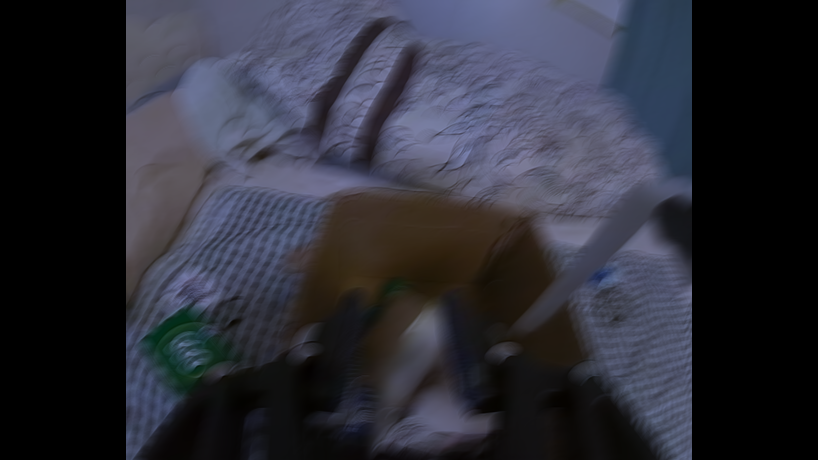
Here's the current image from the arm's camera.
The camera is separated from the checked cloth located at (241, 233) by 40.0 cm.
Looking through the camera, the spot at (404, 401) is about 19.7 cm away.
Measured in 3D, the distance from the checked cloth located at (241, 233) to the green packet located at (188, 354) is 25.0 cm.
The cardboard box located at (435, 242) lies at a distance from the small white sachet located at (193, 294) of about 32.8 cm.
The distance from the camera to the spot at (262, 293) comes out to 33.6 cm.
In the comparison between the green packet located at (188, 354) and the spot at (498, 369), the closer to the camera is the spot at (498, 369).
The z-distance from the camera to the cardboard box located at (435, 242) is 33.4 cm.
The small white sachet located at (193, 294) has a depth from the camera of 29.3 cm.
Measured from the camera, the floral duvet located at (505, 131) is 50.1 cm away.
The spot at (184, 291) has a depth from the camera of 28.9 cm.
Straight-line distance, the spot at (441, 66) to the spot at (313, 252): 48.3 cm.
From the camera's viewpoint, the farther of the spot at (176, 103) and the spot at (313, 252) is the spot at (176, 103).
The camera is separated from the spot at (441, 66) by 51.8 cm.
